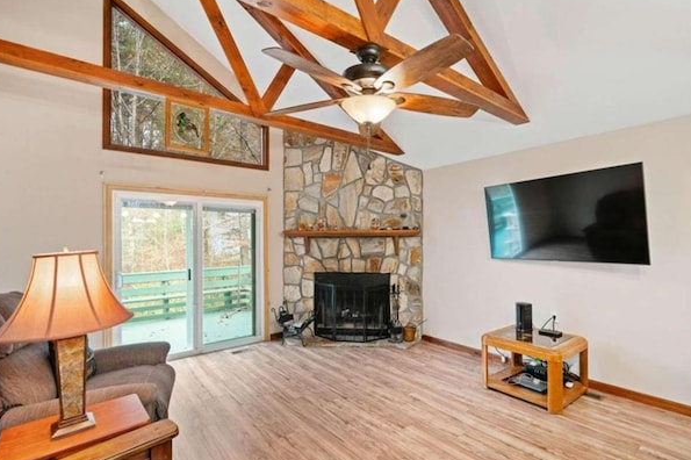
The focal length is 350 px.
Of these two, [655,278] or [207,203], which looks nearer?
[655,278]

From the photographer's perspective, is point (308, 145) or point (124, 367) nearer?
point (124, 367)

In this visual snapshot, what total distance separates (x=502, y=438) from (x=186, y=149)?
13.4ft

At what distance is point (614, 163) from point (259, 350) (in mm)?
4375

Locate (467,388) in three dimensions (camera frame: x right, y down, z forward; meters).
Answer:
(1.16, 1.50, 3.29)

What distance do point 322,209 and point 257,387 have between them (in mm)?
2552

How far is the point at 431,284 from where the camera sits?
4.76 m

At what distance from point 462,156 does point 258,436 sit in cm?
359

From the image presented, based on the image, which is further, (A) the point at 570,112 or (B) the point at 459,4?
(A) the point at 570,112

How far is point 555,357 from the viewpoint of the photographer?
2782mm

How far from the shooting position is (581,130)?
3.23 metres

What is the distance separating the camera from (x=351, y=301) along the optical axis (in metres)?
4.88

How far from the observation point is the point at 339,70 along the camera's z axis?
384 centimetres

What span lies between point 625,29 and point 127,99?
4.67 meters

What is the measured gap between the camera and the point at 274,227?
505 cm

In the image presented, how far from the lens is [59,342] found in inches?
60.1

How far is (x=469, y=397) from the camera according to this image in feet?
10.2

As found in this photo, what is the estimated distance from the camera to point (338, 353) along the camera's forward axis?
4.35 m

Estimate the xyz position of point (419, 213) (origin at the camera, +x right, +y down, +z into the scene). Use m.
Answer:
(1.04, -0.23, 4.86)

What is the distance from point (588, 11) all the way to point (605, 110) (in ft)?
3.30

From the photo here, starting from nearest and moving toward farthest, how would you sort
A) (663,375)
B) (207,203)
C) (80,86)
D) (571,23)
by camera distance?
(571,23)
(663,375)
(80,86)
(207,203)

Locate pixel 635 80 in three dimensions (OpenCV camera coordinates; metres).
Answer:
(2.20, -1.13, 2.59)

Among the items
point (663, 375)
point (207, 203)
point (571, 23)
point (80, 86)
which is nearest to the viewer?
point (571, 23)
